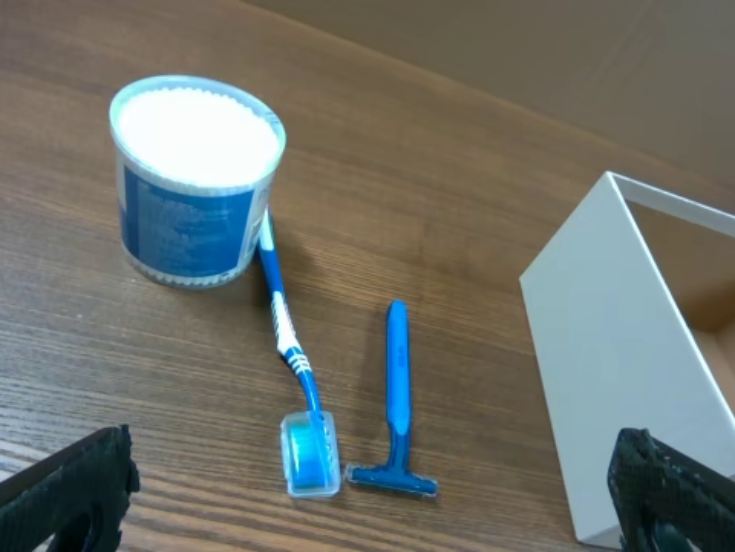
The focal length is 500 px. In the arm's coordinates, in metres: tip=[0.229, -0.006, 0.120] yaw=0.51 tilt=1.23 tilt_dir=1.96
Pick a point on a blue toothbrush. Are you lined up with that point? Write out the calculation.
Blue toothbrush: at (310, 457)
Going straight down, the gripper lands: below the image
Gap right in the image ≈ 0.014 m
Gap up in the image ≈ 0.054 m
Image right, in the arm's axes = (cos(yaw), sin(yaw)) = (cos(0.51), sin(0.51)) = (0.873, 0.488)
Image up, in the arm's axes = (-sin(yaw), cos(yaw)) = (-0.488, 0.873)
Move = gap right · image right + gap up · image up = 0.014 · (0.873, 0.488) + 0.054 · (-0.488, 0.873) = (-0.014, 0.054) m
Target = tip + move = (0.229, -0.006) + (-0.014, 0.054) = (0.215, 0.048) m
Length of the move = √((-0.014)² + 0.054²) = 0.056 m
Lined up (within 0.02 m)? 0.056 ≥ 0.02, so no
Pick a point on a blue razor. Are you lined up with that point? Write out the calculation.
Blue razor: at (392, 477)
Going straight down, the gripper lands: below the image
Gap right in the image ≈ 0.053 m
Gap up in the image ≈ 0.050 m
Image right, in the arm's axes = (cos(yaw), sin(yaw)) = (cos(0.51), sin(0.51)) = (0.873, 0.488)
Image up, in the arm's axes = (-sin(yaw), cos(yaw)) = (-0.488, 0.873)
Move = gap right · image right + gap up · image up = 0.053 · (0.873, 0.488) + 0.050 · (-0.488, 0.873) = (0.022, 0.070) m
Target = tip + move = (0.229, -0.006) + (0.022, 0.070) = (0.251, 0.064) m
Length of the move = √(0.022² + 0.070²) = 0.073 m
Lined up (within 0.02 m)? 0.073 ≥ 0.02, so no
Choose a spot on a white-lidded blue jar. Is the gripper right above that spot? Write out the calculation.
White-lidded blue jar: at (198, 135)
Going straight down, the gripper lands: below the image
Gap right in the image ≈ -0.069 m
Gap up in the image ≈ 0.168 m
Image right, in the arm's axes = (cos(yaw), sin(yaw)) = (cos(0.51), sin(0.51)) = (0.873, 0.488)
Image up, in the arm's axes = (-sin(yaw), cos(yaw)) = (-0.488, 0.873)
Move = gap right · image right + gap up · image up = -0.069 · (0.873, 0.488) + 0.168 · (-0.488, 0.873) = (-0.142, 0.113) m
Target = tip + move = (0.229, -0.006) + (-0.142, 0.113) = (0.087, 0.107) m
Length of the move = √((-0.142)² + 0.113²) = 0.181 m
Lined up (within 0.02 m)? 0.181 ≥ 0.02, so no
